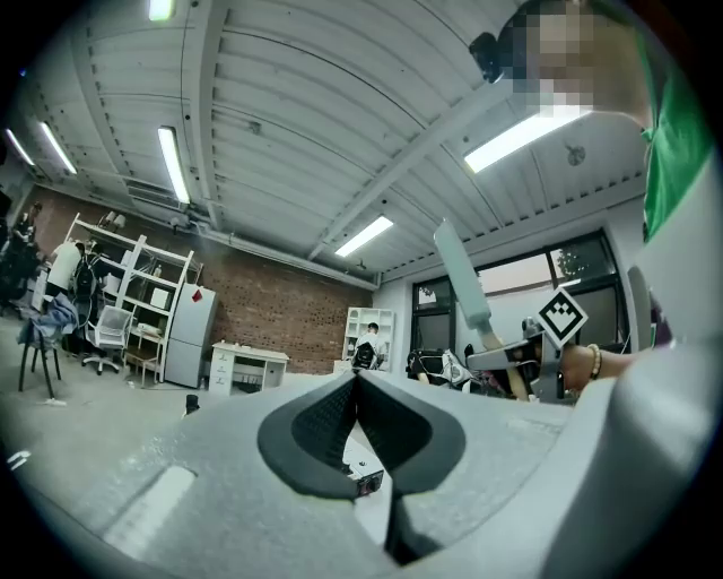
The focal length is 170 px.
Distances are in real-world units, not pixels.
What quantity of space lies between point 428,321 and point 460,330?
2.349ft

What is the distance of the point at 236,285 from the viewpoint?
2860 millimetres

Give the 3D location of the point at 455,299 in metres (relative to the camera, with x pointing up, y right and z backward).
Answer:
(-0.242, 1.836, -2.995)

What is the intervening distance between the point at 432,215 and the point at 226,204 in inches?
127.08

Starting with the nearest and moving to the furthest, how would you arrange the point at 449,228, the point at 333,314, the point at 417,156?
the point at 449,228, the point at 417,156, the point at 333,314

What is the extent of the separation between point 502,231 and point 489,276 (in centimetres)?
80.1

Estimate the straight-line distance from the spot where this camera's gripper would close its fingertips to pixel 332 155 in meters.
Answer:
2.033

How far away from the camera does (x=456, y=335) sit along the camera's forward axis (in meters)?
2.795

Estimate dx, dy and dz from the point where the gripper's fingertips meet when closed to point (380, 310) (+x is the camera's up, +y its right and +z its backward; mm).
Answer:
(-463, 444, -3521)

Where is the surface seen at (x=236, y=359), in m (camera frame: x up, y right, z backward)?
(-1.294, -2.174, -2.534)

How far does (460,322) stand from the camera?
2.802 m

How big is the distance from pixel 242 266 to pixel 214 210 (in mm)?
1165

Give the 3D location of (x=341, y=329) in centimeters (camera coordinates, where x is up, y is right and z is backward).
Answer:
(-101.5, -40.6, -392.6)

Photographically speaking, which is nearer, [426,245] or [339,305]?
[426,245]

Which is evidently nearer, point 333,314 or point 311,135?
point 311,135

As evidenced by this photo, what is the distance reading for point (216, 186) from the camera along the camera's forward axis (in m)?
1.856

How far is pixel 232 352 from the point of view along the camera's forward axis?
7.188 feet

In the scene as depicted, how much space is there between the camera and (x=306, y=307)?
140.62 inches

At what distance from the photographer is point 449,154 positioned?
1.323 m

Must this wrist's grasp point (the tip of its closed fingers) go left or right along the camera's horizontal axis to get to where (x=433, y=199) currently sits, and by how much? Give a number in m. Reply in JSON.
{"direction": "right", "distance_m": 0.928}

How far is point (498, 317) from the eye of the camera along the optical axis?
2.263 meters

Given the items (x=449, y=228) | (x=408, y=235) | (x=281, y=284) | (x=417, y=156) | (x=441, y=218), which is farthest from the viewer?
(x=281, y=284)

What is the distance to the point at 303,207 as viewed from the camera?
92.09 inches

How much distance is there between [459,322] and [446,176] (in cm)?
240.1

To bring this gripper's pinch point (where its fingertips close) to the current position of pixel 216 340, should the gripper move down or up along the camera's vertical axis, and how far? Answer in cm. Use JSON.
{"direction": "down", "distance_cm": 92.8}

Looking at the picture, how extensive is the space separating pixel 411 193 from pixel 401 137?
2.391 ft
